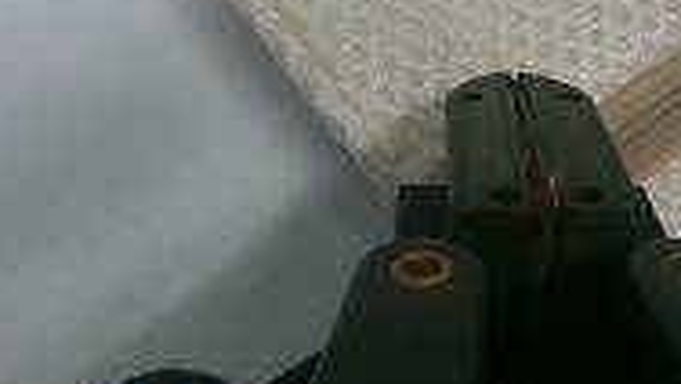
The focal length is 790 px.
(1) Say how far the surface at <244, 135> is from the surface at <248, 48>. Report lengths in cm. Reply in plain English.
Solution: From the surface at <244, 135> to the surface at <248, 48> it is 1.4 cm.
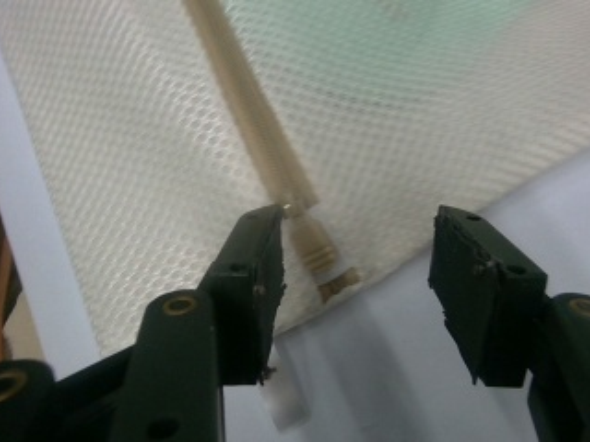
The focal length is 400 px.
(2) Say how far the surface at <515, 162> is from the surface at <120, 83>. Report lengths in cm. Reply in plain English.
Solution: From the surface at <515, 162> to the surface at <120, 83> it is 16.2 cm.
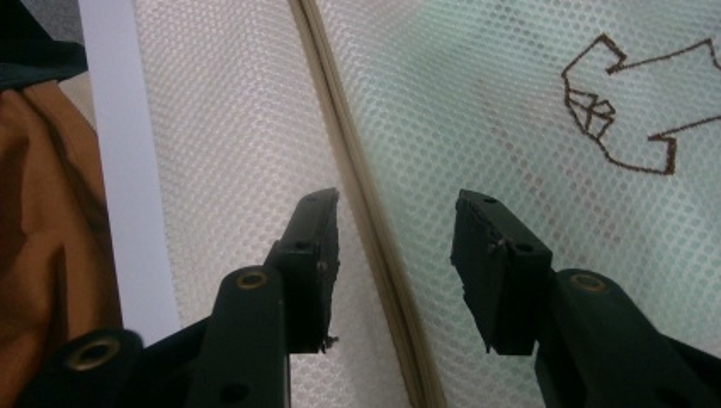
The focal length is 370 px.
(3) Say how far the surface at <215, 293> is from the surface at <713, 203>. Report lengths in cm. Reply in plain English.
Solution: From the surface at <215, 293> to the surface at <713, 203> it is 19.5 cm.
